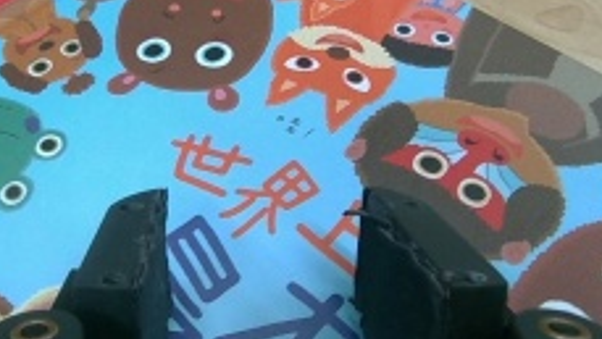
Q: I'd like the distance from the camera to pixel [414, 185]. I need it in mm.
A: Around 128 mm.
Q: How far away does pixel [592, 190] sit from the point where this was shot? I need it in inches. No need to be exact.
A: About 5 in from the camera.
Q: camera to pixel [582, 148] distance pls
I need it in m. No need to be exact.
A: Around 0.14 m.
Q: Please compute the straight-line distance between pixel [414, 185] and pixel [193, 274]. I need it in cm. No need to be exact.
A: Around 5 cm, point to point.
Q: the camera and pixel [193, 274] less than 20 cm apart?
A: Yep
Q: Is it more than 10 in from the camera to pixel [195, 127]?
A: Nope
